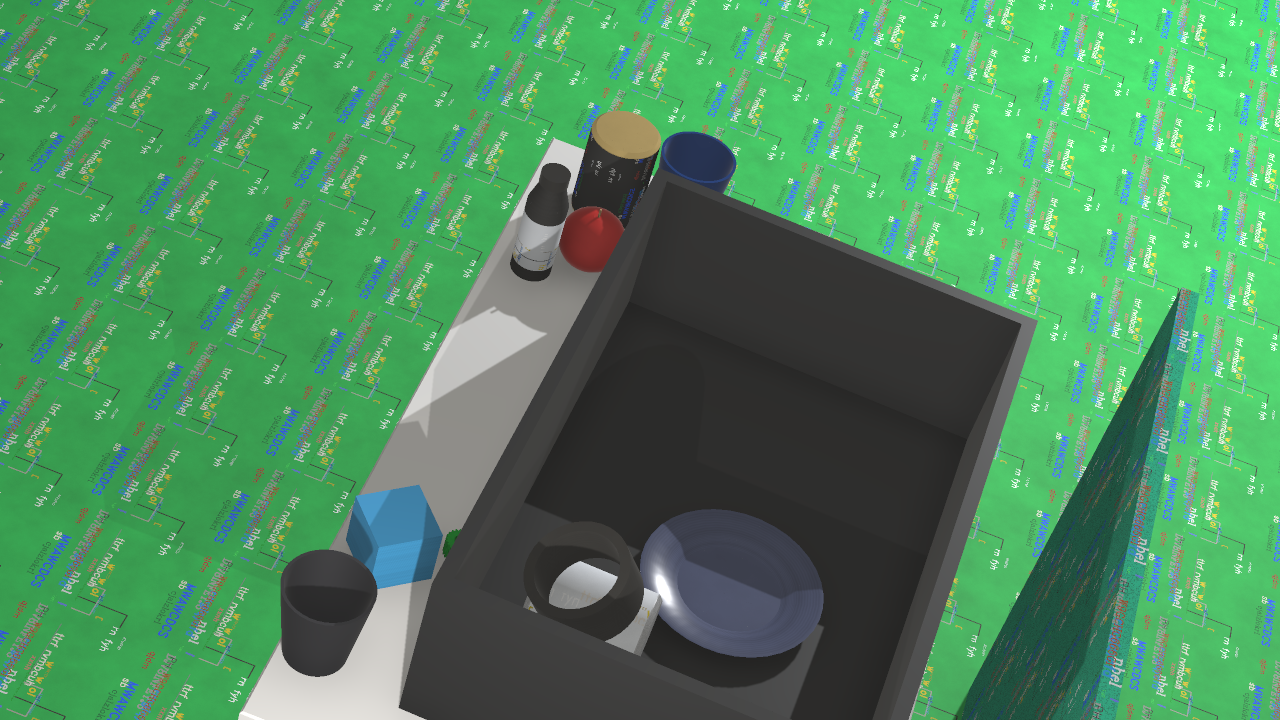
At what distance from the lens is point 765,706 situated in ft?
7.352

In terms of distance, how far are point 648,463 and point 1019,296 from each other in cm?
138.4

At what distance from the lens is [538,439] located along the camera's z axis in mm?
2251

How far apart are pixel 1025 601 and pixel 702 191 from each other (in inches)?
29.23

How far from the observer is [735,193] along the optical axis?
12.105 ft

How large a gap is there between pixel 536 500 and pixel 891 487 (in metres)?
0.365

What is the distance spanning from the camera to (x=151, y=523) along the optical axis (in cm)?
300.8

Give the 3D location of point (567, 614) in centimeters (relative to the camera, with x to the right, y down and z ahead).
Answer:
(-6.1, 21.4, 211.1)

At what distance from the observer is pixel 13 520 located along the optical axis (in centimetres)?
296.3

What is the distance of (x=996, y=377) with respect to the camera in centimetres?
248.1

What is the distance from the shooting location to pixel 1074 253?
3774 mm

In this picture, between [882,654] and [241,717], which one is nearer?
[241,717]

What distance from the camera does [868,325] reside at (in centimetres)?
249.1

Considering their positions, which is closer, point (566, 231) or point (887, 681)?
point (887, 681)

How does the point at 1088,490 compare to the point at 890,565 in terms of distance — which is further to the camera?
the point at 1088,490

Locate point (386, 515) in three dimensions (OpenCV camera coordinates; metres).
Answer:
(-0.224, 0.138, 2.219)

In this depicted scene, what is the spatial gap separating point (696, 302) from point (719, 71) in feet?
4.594
